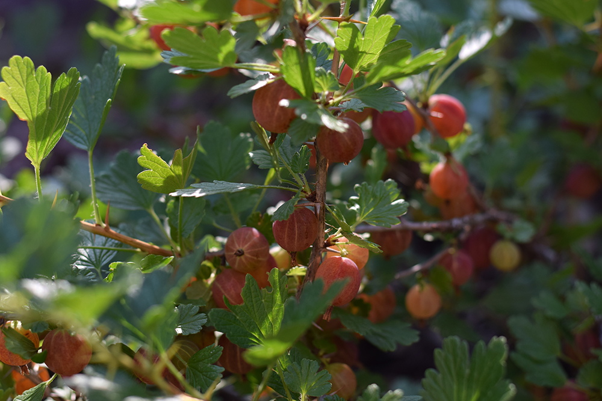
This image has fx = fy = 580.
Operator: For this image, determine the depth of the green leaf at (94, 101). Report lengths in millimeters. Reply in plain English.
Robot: The z-distance from the camera to the green leaf at (94, 101) is 219 millimeters.
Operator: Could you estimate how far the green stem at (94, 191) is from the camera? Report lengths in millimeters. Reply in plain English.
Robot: The distance from the camera to the green stem at (94, 191) is 207 millimeters.
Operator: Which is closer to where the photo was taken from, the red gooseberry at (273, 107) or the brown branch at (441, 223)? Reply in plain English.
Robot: Of the brown branch at (441, 223) and the red gooseberry at (273, 107), the one nearer the lens is the red gooseberry.
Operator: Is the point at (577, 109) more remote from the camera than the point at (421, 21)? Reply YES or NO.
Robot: YES
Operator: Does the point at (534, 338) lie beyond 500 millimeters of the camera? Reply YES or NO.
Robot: NO
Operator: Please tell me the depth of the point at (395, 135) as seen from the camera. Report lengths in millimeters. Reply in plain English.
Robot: The point at (395, 135) is at a depth of 228 millimeters.
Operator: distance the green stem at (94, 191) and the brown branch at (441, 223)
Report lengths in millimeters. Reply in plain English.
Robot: A string stretched from the green stem at (94, 191) to the brown branch at (441, 223) would measure 138 millimeters.
